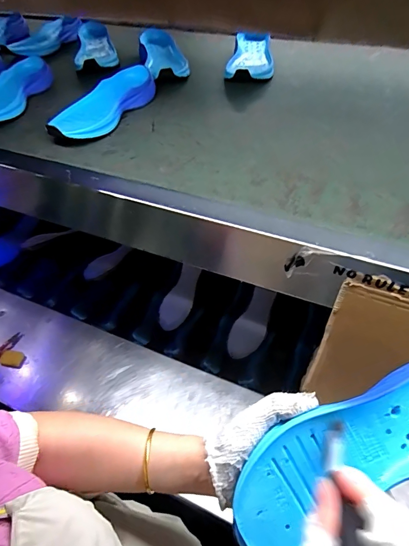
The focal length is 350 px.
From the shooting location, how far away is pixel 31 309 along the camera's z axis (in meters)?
0.888

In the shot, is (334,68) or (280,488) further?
(334,68)

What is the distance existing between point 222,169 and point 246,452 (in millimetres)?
388

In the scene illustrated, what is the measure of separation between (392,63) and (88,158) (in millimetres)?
715

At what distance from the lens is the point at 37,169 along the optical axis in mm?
531

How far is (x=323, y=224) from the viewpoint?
44.6 cm

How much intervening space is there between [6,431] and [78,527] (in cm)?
11.5

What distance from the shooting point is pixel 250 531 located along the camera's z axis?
0.964 feet

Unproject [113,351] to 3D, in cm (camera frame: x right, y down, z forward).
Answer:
(-21.4, 18.2, 79.6)

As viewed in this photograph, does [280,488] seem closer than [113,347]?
Yes

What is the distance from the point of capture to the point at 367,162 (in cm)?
53.6

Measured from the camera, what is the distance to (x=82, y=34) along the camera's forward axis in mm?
909

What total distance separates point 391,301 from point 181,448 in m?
0.289

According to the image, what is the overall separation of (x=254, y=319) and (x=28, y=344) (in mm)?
550

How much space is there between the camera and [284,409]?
0.331 meters

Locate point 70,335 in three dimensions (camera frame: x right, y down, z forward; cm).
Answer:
(-33.1, 15.3, 83.3)

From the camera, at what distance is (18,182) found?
0.604 meters

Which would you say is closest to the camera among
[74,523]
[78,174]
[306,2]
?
[306,2]

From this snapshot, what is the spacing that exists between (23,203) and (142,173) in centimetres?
28.6

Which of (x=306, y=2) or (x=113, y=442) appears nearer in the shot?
(x=306, y=2)

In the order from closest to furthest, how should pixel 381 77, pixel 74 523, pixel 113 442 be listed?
pixel 74 523 < pixel 113 442 < pixel 381 77

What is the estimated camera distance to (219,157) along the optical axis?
0.564 metres

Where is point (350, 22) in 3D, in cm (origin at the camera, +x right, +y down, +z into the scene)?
(7.4, -12.9, 19.4)
